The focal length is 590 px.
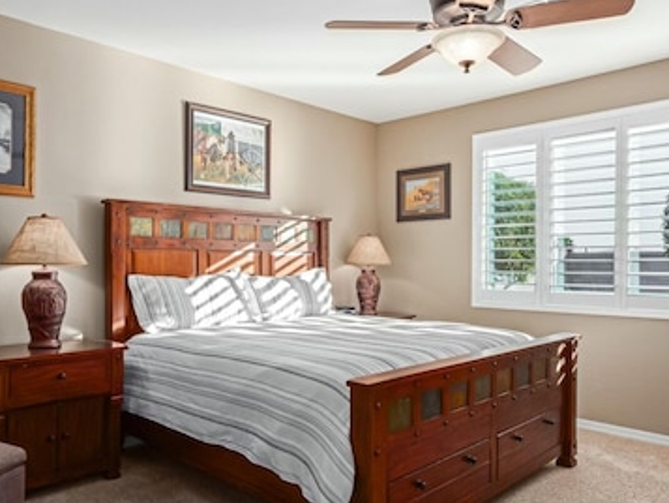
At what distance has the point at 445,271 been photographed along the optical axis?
549cm

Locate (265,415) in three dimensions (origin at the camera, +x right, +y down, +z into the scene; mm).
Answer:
(-307, 723, 2568)

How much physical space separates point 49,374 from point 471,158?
12.6 feet

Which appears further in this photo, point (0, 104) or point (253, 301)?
point (253, 301)

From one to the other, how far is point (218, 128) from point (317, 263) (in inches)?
58.5

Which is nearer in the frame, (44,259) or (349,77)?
(44,259)

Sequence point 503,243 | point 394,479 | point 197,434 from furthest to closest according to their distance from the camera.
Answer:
point 503,243, point 197,434, point 394,479

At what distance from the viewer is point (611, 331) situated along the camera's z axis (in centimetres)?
444

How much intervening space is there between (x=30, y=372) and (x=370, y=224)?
3703mm

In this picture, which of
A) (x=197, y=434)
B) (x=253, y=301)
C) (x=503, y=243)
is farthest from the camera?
(x=503, y=243)

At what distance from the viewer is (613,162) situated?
14.6 feet

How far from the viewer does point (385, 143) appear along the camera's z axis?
238 inches

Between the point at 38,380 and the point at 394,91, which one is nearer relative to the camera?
the point at 38,380

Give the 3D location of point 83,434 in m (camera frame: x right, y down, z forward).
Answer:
(-1.40, 1.02, 3.21)

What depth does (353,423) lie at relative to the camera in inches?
87.3

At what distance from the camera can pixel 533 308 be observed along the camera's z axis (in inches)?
192

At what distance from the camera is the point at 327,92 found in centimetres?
498

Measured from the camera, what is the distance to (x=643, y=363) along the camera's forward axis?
4.26 meters

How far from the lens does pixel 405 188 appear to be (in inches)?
229

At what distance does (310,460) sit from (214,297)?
196 cm

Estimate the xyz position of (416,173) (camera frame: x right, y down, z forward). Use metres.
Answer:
(0.79, -0.75, 5.71)

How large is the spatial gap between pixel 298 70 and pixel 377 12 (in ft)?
3.70

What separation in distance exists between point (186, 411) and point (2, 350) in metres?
1.11
